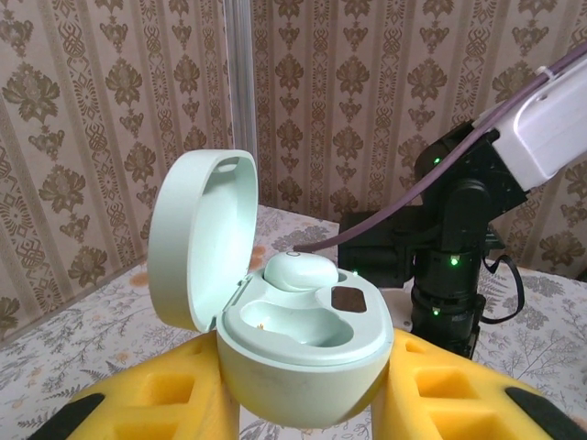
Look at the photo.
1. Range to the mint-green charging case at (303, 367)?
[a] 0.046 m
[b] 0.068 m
b
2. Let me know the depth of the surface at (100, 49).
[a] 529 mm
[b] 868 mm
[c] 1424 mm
a
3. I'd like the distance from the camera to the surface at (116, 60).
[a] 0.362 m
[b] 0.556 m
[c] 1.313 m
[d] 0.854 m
b
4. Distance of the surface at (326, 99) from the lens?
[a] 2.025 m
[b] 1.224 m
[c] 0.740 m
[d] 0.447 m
c
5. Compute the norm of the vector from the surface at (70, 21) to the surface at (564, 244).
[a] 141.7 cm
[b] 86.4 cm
b
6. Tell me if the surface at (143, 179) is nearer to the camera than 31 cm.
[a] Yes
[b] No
b
